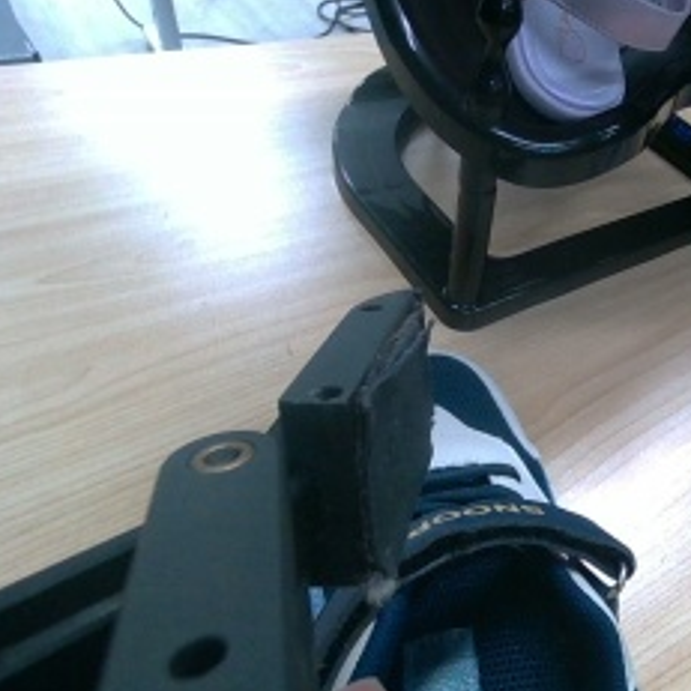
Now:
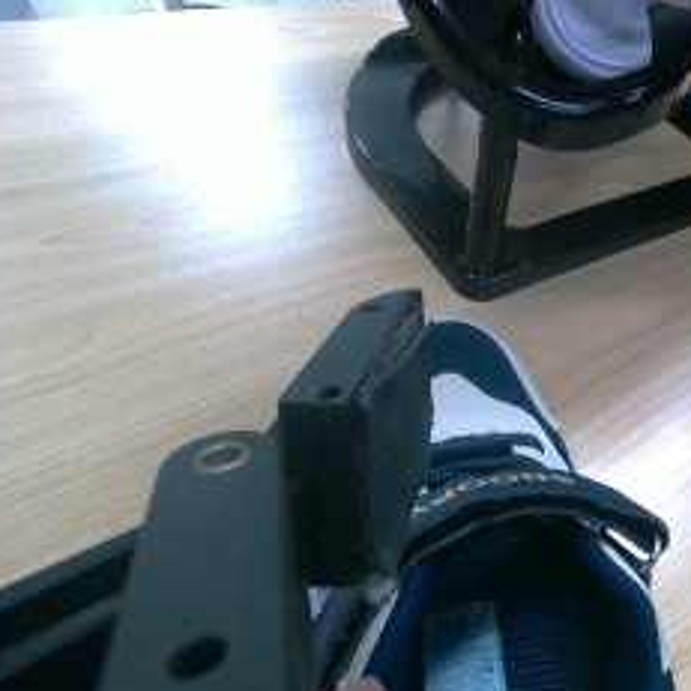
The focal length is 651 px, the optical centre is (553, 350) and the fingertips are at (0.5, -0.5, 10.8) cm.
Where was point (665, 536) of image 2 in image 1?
[632, 563]
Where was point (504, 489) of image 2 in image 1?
[476, 521]
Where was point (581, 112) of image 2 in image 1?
[557, 150]
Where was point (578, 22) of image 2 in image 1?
[552, 65]
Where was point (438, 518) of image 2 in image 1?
[412, 551]
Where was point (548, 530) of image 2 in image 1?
[522, 560]
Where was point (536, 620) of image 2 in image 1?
[512, 646]
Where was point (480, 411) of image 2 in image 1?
[459, 442]
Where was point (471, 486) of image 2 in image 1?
[445, 518]
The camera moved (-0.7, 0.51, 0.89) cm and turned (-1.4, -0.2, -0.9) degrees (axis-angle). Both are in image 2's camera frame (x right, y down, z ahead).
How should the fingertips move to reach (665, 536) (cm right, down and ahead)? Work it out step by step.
In image 1: (632, 563)
Lens distortion: small
With the camera's turn undone = (632, 563) rotated by (1.4, 0.2, 0.9) degrees = (630, 547)
Disparity in x = 630 - 665 = -35 px
Pixels from centre = 630 - 553 = 77 px
Depth = (focal length · move right - pixels from centre · move ahead) / disparity = (651 · (-0.7) - 77 · 0.89) / (-35) = (-455.7 - 68.53) / (-35) = -524.23 / (-35) = 15.0 cm
Right of the camera = (x - centre x) · depth / focal length = (665 - 553) · 15.0 / 651 = 2.6 cm
Down from the camera = (y - centre y) · depth / focal length = (536 - 350) · 15.0 / 651 = 4.3 cm
From the fingertips = (right, down, depth) - fingertips = (2.6, 4.3, 15.0) - (0.5, -0.5, 10.8) = (2.1, 4.8, 4.2) cm
Between the fingers? no
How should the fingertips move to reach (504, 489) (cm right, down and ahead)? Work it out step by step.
In image 1: (476, 521)
Lens distortion: small
With the camera's turn undone = (476, 521) rotated by (1.4, 0.2, 0.9) degrees = (476, 503)
Disparity in x = 476 - 504 = -28 px
Pixels from centre = 476 - 553 = -77 px
Depth = (focal length · move right - pixels from centre · move ahead) / disparity = (651 · (-0.7) - (-77) · 0.89) / (-28) = (-455.7 - (-68.53)) / (-28) = -387.17 / (-28) = 13.8 cm
Right of the camera = (x - centre x) · depth / focal length = (504 - 553) · 13.8 / 651 = -1.0 cm
Down from the camera = (y - centre y) · depth / focal length = (489 - 350) · 13.8 / 651 = 2.9 cm
From the fingertips = (right, down, depth) - fingertips = (-1.0, 2.9, 13.8) - (0.5, -0.5, 10.8) = (-1.5, 3.4, 3.0) cm
Between the fingers? no
